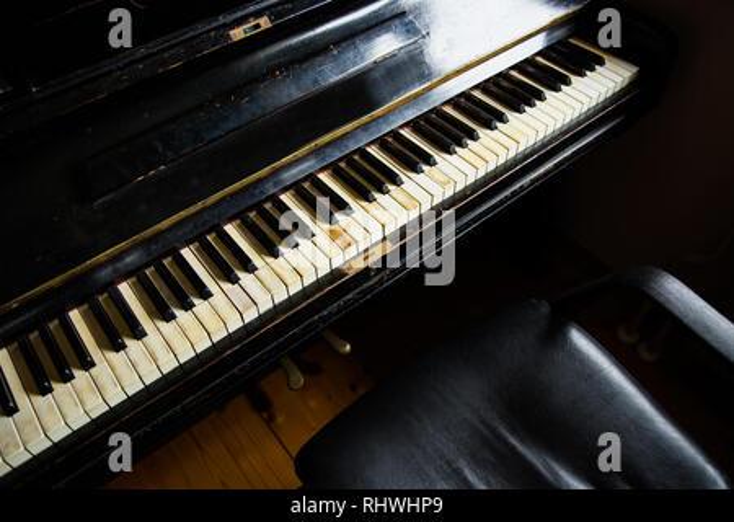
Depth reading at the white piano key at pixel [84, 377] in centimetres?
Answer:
96.6cm
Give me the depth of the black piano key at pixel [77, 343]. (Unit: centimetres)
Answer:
97.8cm
